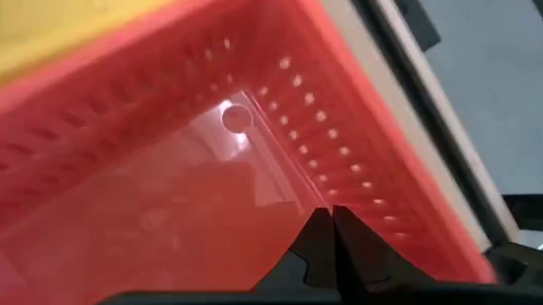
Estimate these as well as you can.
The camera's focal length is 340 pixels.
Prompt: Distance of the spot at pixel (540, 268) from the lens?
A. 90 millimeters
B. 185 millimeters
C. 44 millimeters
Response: B.

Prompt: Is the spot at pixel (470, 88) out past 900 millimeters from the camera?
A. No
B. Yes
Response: B.

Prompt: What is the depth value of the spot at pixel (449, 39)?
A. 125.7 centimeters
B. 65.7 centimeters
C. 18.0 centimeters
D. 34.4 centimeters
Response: A.

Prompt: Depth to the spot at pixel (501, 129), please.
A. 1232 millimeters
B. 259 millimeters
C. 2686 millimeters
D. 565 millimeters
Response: A.

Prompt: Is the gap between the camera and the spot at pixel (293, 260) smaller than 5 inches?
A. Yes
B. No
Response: A.

